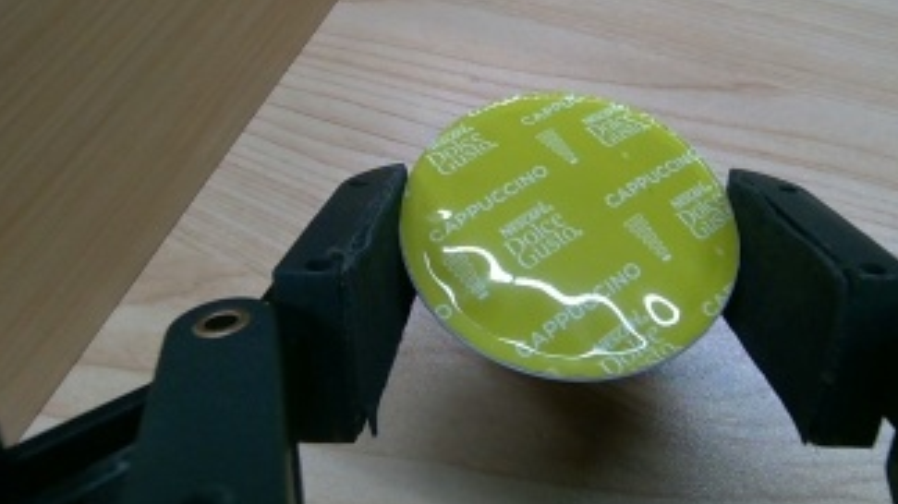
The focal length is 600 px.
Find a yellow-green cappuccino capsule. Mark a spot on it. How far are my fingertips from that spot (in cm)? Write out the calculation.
Where the fingertips would meet: at (564, 228), depth ≈ 11.2 cm
Yellow-green cappuccino capsule: at (569, 236), depth ≈ 8.2 cm
Ahead = object depth − fingertip depth = 8.2 − 11.2 = -3.0 cm
Right of the fingertips ≈ -0.2 cm
Down from the fingertips ≈ -0.1 cm
Distance = √(ahead² + right² + down²) = √((-3.0)² + (-0.2)² + (-0.1)²) = 3.0 cm
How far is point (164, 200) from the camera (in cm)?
14.2
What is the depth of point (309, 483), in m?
0.118
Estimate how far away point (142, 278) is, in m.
0.140
